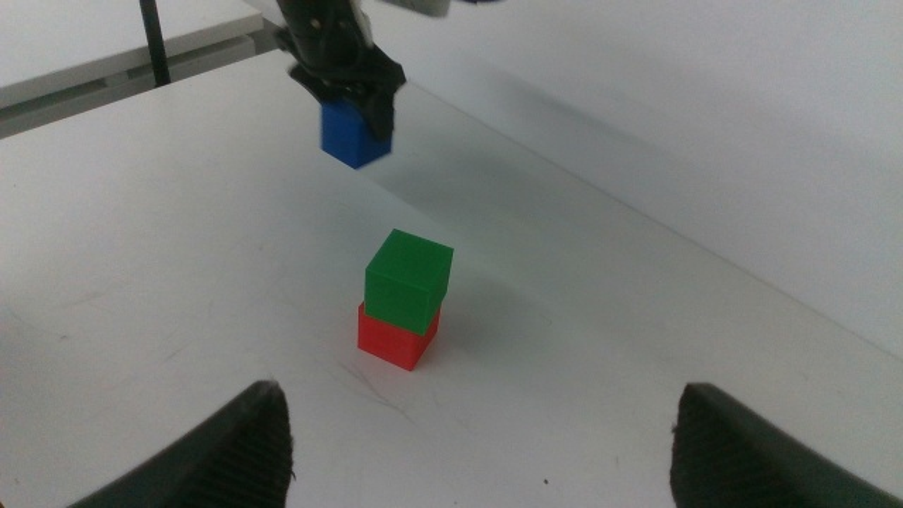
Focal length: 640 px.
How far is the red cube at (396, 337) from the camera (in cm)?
52.6
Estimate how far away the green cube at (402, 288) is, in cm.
49.1
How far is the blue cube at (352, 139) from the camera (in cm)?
56.7
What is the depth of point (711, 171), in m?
0.638
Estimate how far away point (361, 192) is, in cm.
68.0
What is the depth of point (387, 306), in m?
0.481
